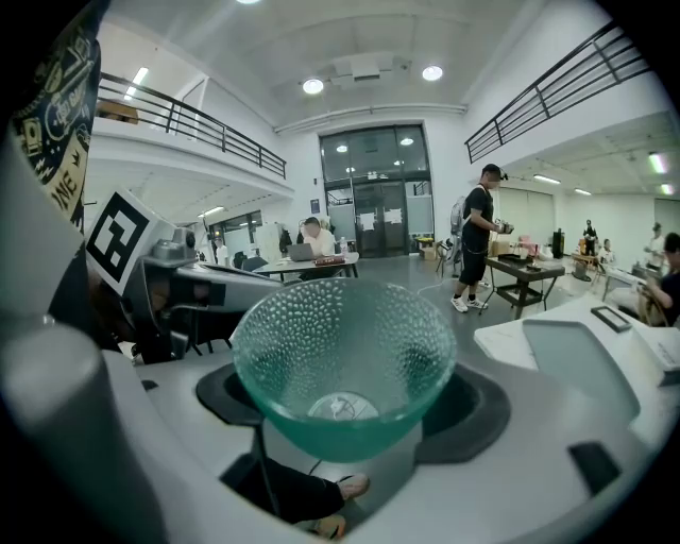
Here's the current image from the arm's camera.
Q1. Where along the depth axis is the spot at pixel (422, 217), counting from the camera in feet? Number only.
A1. 15.7

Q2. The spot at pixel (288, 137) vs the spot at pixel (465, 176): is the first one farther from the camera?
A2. yes

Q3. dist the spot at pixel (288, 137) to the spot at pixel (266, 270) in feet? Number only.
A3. 18.3

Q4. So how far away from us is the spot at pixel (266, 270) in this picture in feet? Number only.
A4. 5.3

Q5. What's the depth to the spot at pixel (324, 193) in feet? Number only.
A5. 16.5

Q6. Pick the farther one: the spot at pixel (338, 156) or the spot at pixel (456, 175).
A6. spot at pixel (338, 156)

